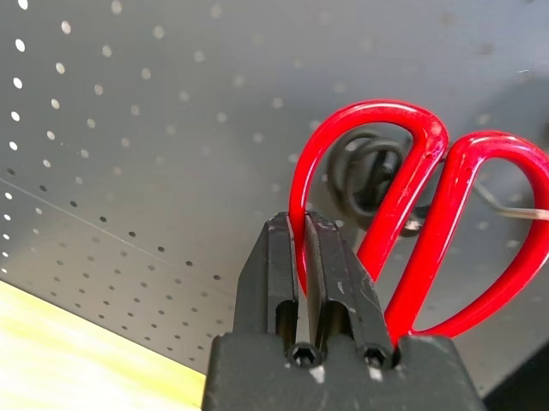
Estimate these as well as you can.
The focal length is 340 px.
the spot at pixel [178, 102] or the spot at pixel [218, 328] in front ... spot at pixel [178, 102]
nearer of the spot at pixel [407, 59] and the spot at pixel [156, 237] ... spot at pixel [407, 59]
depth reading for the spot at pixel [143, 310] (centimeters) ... 29.5
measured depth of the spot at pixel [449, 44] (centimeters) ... 15.7
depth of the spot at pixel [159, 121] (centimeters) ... 20.0
